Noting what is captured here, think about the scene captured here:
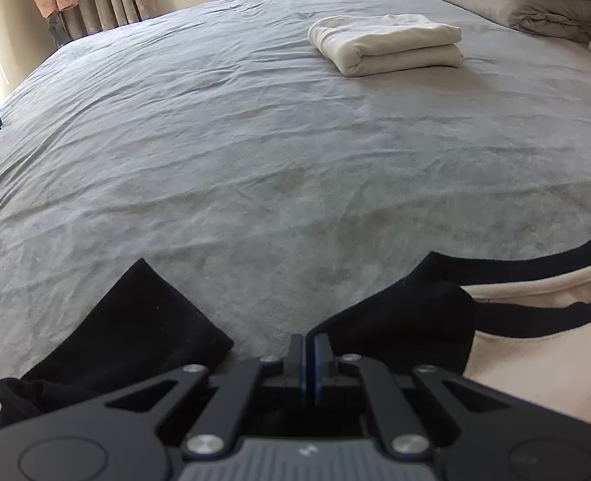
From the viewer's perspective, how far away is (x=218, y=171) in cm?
27.9

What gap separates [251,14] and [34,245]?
81.3 cm

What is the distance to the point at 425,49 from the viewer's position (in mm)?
390

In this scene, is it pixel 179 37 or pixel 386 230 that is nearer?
pixel 386 230

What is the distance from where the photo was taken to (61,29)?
5.451 ft

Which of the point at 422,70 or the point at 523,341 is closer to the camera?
the point at 523,341

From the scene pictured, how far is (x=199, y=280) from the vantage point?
0.203 metres

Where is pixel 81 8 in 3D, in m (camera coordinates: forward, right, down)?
(1.649, -1.453, -1.588)

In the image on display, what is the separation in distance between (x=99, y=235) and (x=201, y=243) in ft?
0.312

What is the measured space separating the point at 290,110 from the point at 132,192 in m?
0.172

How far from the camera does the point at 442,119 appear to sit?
0.981ft

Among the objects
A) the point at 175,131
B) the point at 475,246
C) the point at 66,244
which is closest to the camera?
the point at 475,246

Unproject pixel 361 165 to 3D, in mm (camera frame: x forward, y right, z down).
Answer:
(260, 49, -57)

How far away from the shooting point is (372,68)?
0.391m

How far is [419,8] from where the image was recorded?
0.706m

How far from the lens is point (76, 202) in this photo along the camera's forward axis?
0.285 m

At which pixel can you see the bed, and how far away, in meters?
(265, 164), 0.275 meters

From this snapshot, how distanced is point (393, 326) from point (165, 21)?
4.344 feet
